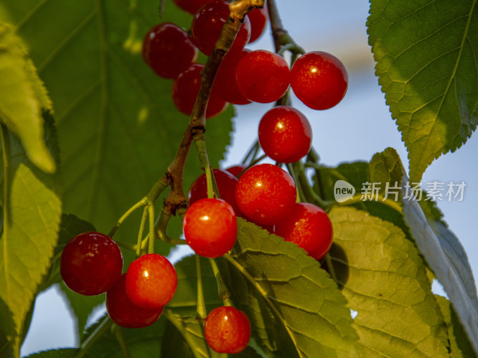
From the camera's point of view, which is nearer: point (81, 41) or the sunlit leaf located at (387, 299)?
The sunlit leaf located at (387, 299).
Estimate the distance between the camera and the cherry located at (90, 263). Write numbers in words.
Twenty-eight centimetres.
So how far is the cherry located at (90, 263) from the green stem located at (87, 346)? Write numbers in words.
Five centimetres.
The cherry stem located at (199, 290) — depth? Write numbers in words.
Twenty-nine centimetres.
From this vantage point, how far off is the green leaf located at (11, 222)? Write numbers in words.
Twenty-five centimetres.
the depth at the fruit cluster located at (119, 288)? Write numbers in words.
Twenty-nine centimetres.
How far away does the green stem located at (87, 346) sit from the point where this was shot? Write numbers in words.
Thirty-two centimetres.
